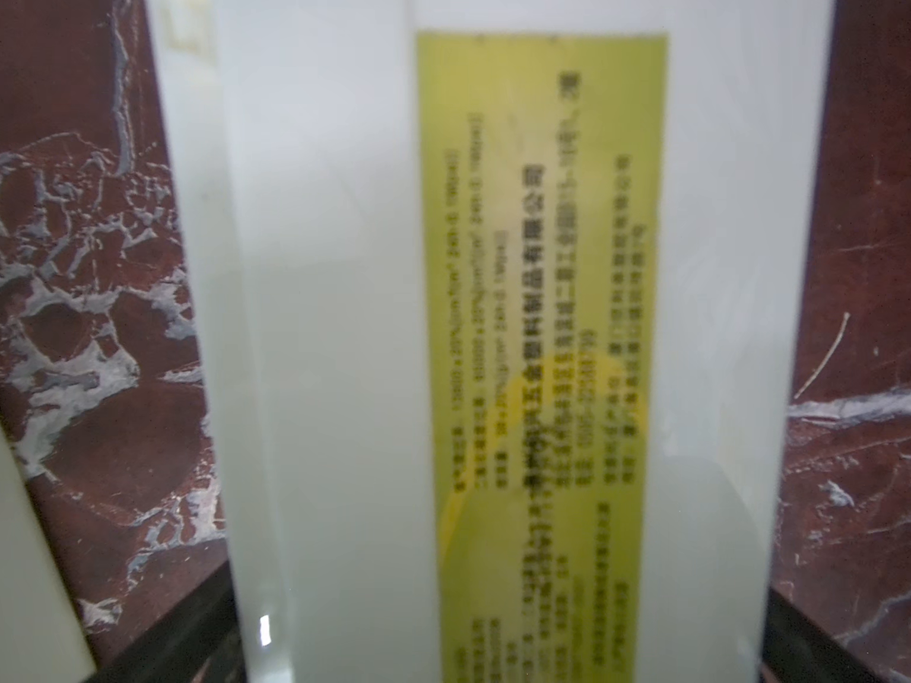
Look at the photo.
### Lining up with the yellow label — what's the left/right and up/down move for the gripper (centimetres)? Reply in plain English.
For the TCP to aim directly at the yellow label, the required in-plane correction is 0.7 cm right and 8.7 cm up.

